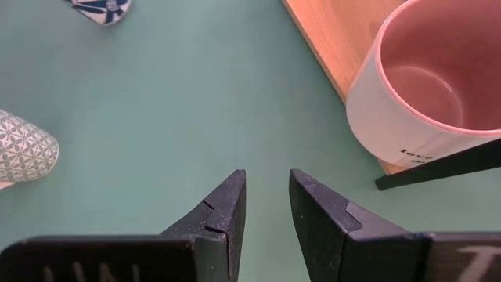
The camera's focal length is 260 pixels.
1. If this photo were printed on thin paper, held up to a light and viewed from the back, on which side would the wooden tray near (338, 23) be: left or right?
Left
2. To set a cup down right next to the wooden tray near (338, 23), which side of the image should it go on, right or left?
Right
